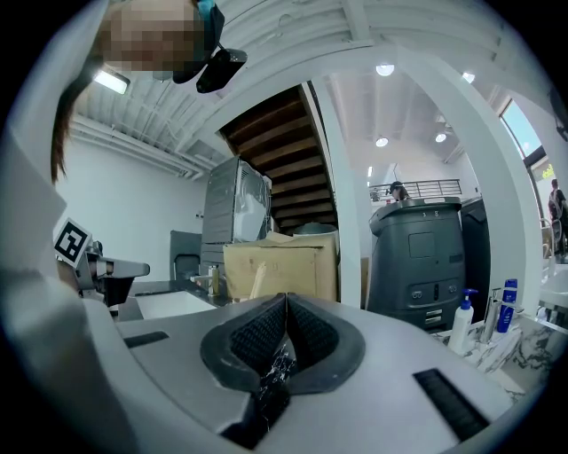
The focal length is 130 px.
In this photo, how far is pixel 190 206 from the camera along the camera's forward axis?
94.07 inches

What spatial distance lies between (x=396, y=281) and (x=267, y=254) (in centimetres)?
66.7

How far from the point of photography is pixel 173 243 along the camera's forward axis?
6.317ft

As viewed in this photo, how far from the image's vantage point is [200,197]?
8.527 feet

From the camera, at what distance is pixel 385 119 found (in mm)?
2902

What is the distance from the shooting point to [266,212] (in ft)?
4.72

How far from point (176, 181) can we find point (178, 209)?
57.7cm

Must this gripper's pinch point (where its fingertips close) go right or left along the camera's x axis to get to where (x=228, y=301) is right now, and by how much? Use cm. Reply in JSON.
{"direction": "left", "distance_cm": 27.5}

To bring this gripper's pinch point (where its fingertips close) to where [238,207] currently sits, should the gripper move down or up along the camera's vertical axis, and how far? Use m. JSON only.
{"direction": "up", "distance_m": 0.224}

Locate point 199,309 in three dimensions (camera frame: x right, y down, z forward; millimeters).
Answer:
(-456, 431, 571)

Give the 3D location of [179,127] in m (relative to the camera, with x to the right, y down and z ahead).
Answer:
(-1.626, -1.541, 1.447)

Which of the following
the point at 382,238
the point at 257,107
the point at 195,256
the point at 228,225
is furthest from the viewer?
the point at 195,256

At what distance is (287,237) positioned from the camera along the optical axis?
3.545ft

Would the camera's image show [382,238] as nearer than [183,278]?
Yes

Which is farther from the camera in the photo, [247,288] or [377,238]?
[377,238]

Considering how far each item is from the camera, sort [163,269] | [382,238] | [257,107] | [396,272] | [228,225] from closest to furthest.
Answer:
[396,272] → [382,238] → [228,225] → [257,107] → [163,269]

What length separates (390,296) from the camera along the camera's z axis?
1.862ft

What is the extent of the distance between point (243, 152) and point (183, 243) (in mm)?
1891

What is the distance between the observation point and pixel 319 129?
1.43m

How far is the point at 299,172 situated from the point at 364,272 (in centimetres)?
158.7

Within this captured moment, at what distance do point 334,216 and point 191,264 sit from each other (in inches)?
110.88

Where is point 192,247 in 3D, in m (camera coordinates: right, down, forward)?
(-1.755, 0.384, 2.207)

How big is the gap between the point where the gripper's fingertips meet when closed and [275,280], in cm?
42.0

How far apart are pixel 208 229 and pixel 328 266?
117.7 centimetres

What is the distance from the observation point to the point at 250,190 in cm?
127.9

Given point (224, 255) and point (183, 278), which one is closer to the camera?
point (224, 255)

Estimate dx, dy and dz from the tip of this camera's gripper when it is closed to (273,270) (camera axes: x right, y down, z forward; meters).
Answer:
(-0.039, 0.114, 0.392)
